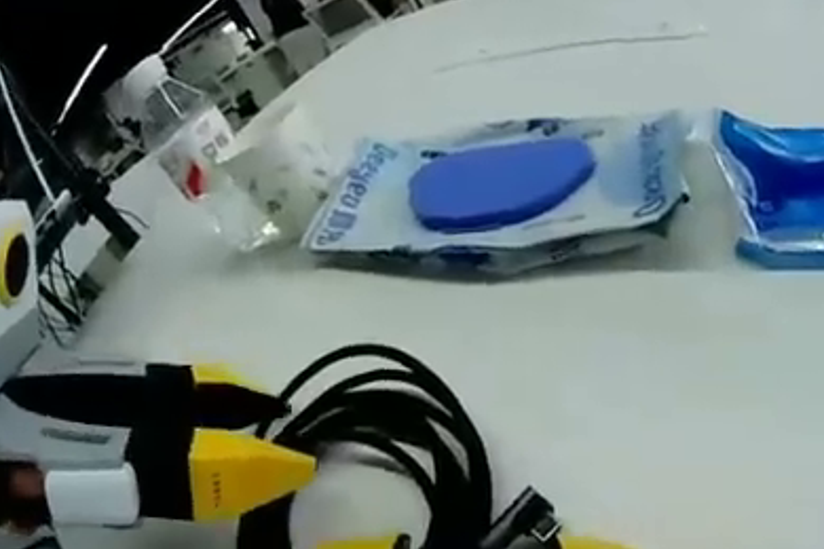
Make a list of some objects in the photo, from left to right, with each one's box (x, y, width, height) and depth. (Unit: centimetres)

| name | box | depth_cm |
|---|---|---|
| clear plastic bottle | [125, 57, 154, 194] | 23.2 |
| wet wipes package | [304, 112, 387, 162] | 21.0 |

